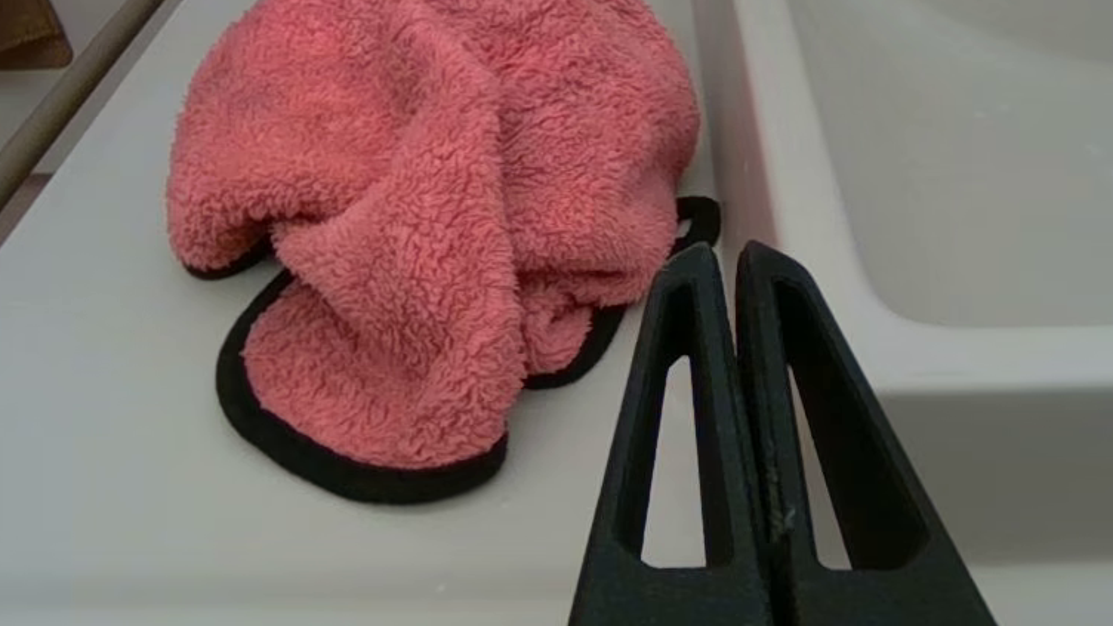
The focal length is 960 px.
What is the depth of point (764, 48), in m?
0.251
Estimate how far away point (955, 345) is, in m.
0.171
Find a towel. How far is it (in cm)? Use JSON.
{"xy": [434, 145], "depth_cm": 21.0}
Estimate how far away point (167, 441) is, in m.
0.230
